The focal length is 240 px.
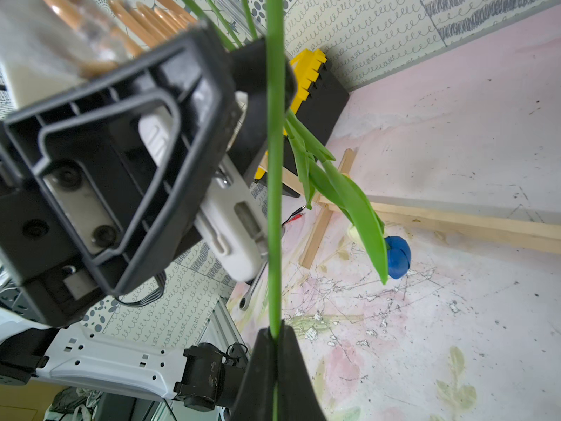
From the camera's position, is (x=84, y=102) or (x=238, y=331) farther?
(x=238, y=331)

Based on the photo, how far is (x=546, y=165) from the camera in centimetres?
27.9

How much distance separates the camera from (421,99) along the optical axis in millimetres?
472

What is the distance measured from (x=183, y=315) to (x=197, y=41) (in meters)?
0.795

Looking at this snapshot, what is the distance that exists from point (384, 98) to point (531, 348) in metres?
0.500

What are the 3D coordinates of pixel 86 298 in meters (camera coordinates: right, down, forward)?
(-0.075, 0.031, 0.088)

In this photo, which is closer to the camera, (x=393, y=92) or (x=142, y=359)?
(x=142, y=359)

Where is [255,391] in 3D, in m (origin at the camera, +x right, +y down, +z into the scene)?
(-0.007, 0.045, 0.063)

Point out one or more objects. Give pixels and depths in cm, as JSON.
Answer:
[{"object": "white clip", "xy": [230, 225], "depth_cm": 8.0}]

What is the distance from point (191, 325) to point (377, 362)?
1.952 feet

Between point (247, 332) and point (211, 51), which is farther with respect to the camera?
point (247, 332)

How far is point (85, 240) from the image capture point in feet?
0.264

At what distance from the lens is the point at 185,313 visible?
717 mm

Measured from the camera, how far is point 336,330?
389 mm

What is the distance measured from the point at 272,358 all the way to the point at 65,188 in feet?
0.289

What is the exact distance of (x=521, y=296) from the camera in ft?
0.812

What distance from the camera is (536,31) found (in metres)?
0.357

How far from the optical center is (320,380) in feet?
1.220
